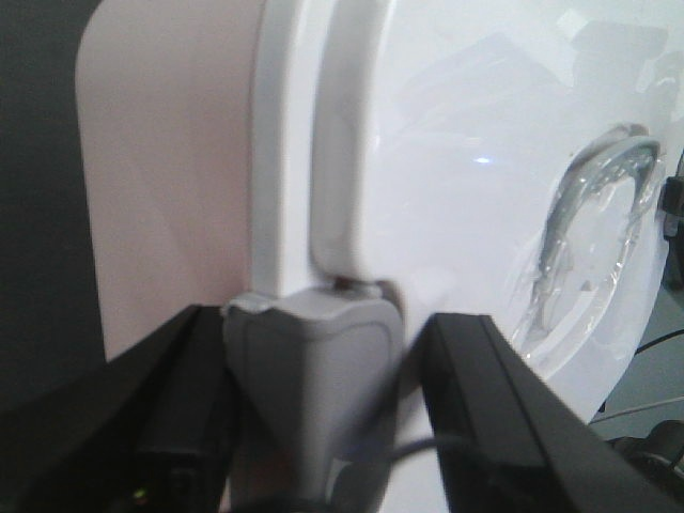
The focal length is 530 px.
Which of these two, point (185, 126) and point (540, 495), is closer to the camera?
point (540, 495)

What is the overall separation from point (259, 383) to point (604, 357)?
11.02 inches

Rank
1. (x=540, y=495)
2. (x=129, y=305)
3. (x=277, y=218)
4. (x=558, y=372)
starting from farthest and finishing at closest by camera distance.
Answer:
(x=558, y=372)
(x=129, y=305)
(x=277, y=218)
(x=540, y=495)

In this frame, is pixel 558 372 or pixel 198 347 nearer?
pixel 198 347

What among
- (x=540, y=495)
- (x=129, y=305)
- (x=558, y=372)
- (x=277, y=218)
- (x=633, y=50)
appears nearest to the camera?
(x=540, y=495)

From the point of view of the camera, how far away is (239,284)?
0.098 m

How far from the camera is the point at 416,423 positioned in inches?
4.79

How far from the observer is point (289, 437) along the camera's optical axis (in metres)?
0.092

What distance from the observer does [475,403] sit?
81 millimetres

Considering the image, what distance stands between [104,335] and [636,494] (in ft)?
0.434

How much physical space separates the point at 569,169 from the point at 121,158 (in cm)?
12.5

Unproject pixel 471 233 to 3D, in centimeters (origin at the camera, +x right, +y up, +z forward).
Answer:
(3.4, 0.0, 12.6)

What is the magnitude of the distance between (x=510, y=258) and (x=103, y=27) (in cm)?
11.7

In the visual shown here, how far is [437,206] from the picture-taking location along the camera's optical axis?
0.357ft

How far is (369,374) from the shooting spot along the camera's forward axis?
95 millimetres

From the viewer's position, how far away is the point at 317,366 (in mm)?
84

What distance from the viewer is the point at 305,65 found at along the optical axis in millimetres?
81

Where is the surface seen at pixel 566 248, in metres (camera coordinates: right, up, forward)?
(0.080, -0.005, 0.178)

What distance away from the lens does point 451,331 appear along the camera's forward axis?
101mm

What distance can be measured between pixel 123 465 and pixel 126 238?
0.059 metres

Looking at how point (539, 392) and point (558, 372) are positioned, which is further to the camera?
point (558, 372)

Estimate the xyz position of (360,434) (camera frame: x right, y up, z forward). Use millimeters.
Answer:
(6, -38, 100)
